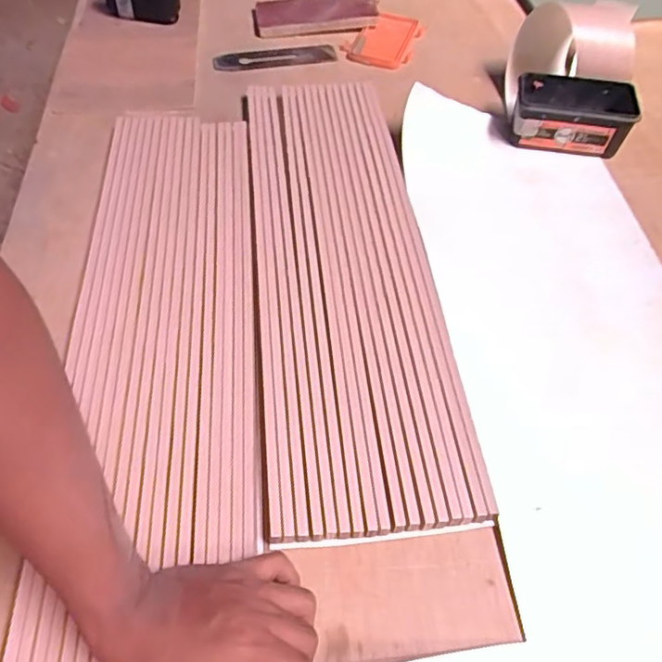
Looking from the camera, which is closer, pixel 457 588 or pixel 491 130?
pixel 457 588

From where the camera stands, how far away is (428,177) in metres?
0.739

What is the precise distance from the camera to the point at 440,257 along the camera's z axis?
2.353 feet

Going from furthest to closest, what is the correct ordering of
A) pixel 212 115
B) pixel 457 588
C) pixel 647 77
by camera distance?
pixel 647 77
pixel 212 115
pixel 457 588

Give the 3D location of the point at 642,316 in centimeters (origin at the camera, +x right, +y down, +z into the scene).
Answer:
(32.3, -1.5, 59.0)

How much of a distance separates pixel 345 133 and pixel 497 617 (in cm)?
56.8

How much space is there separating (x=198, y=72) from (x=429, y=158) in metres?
0.362

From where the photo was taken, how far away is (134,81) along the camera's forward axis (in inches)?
31.64

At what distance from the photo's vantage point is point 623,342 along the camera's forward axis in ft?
1.916

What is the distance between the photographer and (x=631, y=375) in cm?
57.2

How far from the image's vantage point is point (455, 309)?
69.7cm

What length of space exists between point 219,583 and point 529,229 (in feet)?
1.699

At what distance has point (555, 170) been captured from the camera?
727 millimetres

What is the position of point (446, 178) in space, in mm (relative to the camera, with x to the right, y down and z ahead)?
(148, -196, 731)

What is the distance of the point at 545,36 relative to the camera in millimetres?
770

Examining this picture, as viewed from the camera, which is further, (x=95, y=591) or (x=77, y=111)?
(x=77, y=111)

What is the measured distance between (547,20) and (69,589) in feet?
2.700

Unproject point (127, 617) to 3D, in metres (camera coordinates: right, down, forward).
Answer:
(-0.118, 0.167, 0.332)

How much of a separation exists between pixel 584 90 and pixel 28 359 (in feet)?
2.431

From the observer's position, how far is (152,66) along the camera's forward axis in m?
0.825

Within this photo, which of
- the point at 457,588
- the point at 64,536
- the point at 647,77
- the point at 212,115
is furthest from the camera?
the point at 647,77

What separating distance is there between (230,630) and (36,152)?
2.063 ft

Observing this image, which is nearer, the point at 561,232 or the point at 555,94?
the point at 561,232
